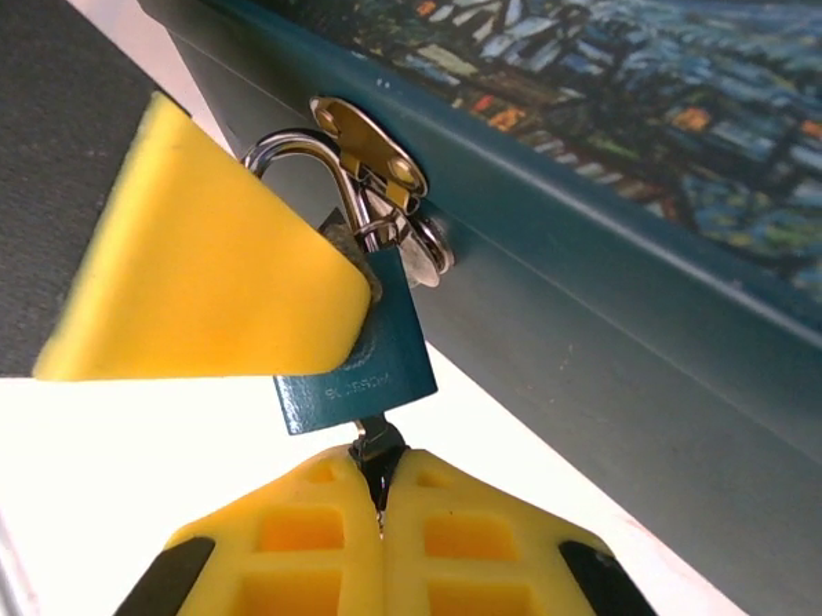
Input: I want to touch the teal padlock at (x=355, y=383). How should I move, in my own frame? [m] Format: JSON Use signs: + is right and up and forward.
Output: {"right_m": -0.005, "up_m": 0.020, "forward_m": 0.000}
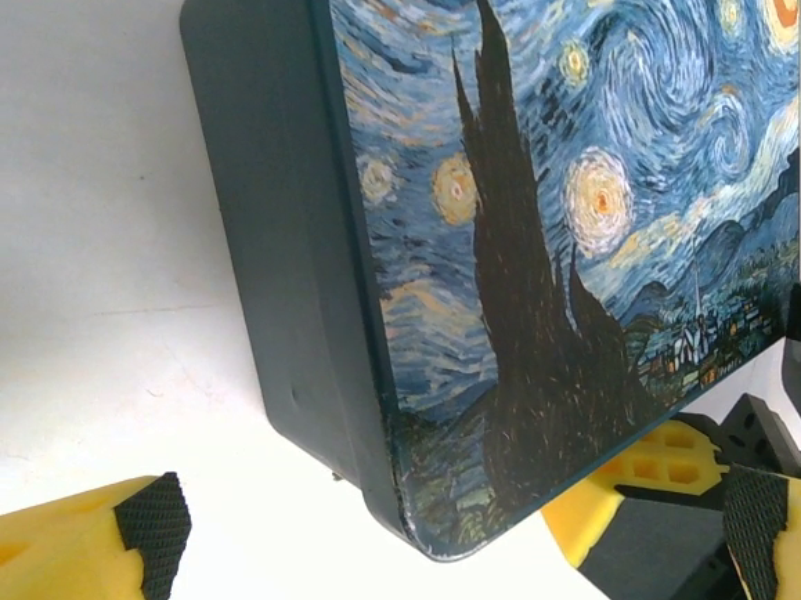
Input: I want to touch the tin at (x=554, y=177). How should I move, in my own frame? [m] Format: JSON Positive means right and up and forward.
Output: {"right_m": 0.019, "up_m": 0.049, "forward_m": 0.031}
